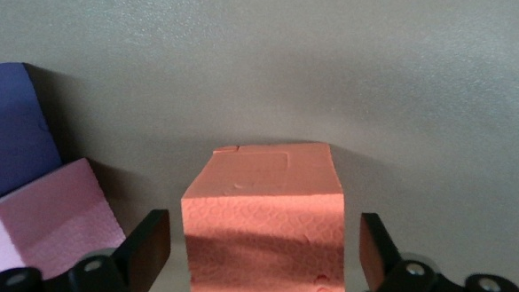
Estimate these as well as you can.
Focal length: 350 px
As pictured, is the purple block located at (x=28, y=150) to the right or the left of the gripper fingers?
A) left B) right
A
With the pink block located at (x=263, y=206) as the reference, is the purple block located at (x=28, y=150) down or up on screen?
A) down B) up
B
To place the purple block located at (x=28, y=150) at the pink block located at (x=263, y=206), which direction across the image would it travel, left or right?
A) left B) right
B
